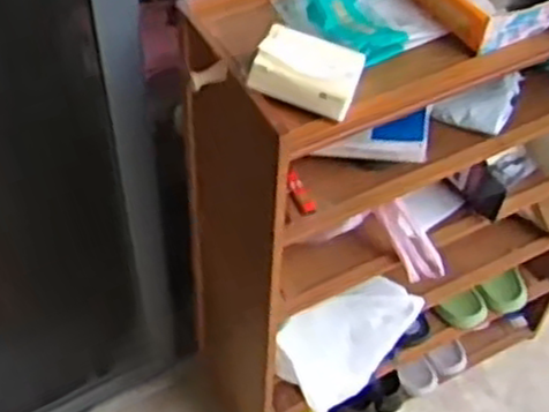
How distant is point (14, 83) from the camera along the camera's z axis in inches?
77.10

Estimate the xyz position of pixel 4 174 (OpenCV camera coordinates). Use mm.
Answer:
(-683, -78, 2096)

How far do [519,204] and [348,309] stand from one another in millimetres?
411

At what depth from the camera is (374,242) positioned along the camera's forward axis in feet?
4.411

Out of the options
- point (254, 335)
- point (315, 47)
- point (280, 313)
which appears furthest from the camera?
point (254, 335)

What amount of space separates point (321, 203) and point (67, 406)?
0.860 m

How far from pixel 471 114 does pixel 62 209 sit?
3.572 feet

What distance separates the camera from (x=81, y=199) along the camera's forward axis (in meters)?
1.955

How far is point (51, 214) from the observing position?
203.8 cm

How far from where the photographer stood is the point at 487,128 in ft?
4.202

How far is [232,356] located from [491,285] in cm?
55.3

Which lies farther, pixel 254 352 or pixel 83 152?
pixel 83 152

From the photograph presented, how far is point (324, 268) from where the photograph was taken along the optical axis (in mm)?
1325

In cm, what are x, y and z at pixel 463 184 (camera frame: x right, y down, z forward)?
(30.5, -3.8, 141.3)

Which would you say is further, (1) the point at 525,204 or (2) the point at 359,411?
(2) the point at 359,411

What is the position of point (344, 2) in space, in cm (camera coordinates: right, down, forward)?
(9.4, -27.6, 114.8)

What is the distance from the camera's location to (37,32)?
1.867 metres

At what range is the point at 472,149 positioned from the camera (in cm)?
124.9

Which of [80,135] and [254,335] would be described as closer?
[254,335]

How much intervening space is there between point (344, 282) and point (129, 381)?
664 millimetres

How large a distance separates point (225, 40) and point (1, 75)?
1088 mm

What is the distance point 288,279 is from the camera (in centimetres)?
133.0

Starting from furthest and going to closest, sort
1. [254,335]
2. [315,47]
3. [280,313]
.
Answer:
[254,335], [280,313], [315,47]
